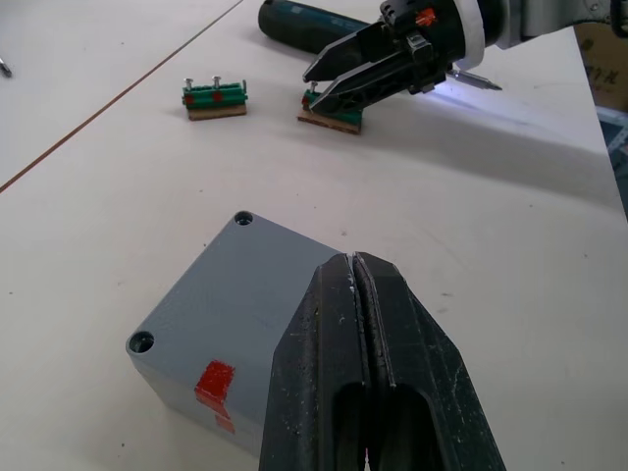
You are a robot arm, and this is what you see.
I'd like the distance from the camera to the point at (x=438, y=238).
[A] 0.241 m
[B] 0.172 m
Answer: A
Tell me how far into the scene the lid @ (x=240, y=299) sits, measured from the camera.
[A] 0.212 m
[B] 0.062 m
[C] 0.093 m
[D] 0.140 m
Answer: D
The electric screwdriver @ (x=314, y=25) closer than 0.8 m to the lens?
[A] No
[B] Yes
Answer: B
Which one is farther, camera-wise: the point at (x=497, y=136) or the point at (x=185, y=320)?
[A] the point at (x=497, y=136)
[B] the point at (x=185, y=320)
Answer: A
